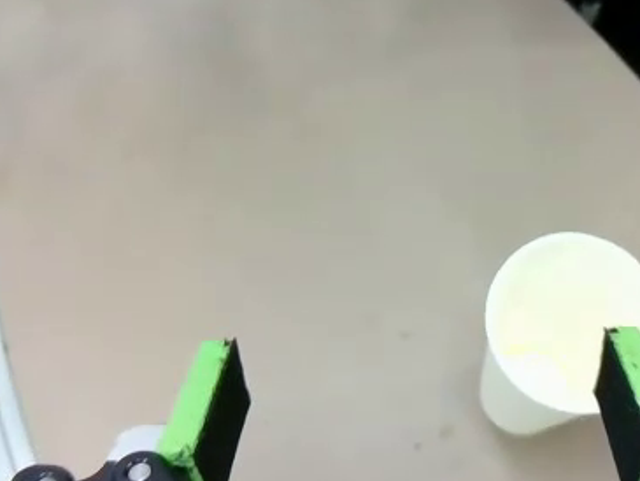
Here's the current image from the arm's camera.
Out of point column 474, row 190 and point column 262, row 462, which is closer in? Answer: Point column 262, row 462
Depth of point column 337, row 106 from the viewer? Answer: 55.1 centimeters
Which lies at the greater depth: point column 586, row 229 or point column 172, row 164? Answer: Point column 172, row 164
